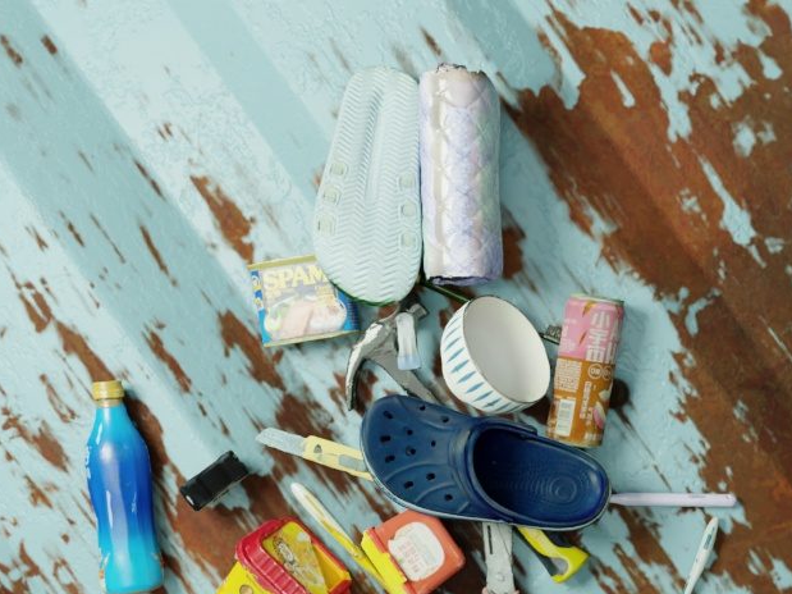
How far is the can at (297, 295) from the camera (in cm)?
117.5
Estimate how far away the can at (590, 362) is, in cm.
115.4
